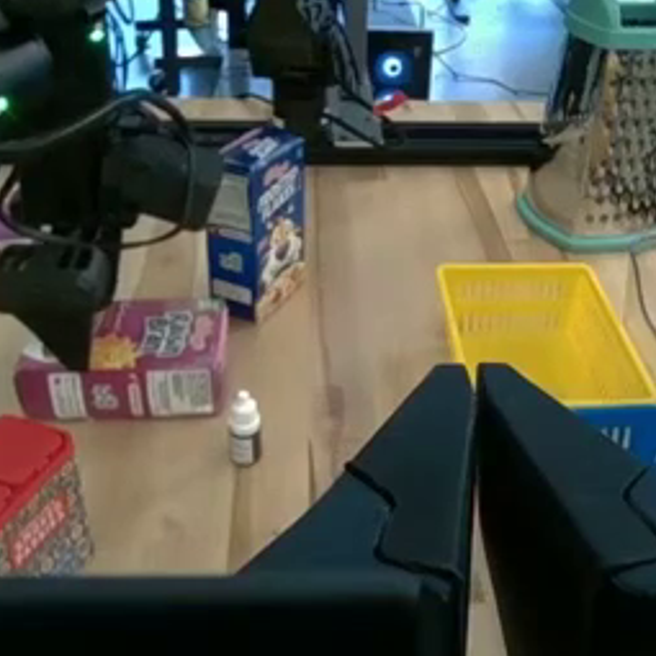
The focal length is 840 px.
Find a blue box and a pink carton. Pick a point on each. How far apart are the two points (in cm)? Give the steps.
Blue box: pixel (255, 217), depth ≈ 57.5 cm
Pink carton: pixel (153, 376), depth ≈ 51.4 cm
Gap in the image plane ≈ 11.5 cm
Depth gap = 57.5 - 51.4 = 6.1 cm
Distance = √(gap in the image plane² + depth gap²) = √(11.5² + 6.1²) = 13.0 cm
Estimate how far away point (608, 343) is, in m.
0.543
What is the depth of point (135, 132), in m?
0.461
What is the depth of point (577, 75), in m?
0.697
